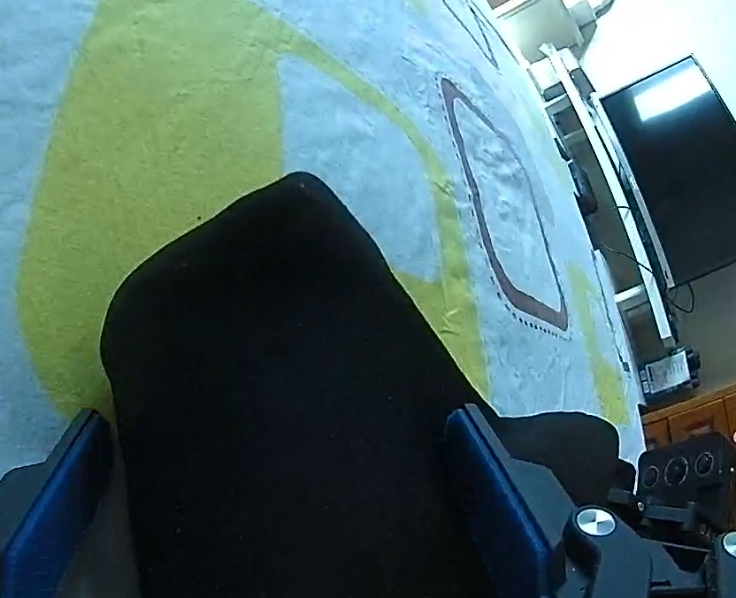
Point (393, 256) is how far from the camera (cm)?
roughly 24.0 cm
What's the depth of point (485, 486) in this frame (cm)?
roughly 10.4 cm
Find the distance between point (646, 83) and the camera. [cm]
roughly 189.7 cm
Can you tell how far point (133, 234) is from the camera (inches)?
roughly 5.0 in
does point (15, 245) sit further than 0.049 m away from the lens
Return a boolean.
true
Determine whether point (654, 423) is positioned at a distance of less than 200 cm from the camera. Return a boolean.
true
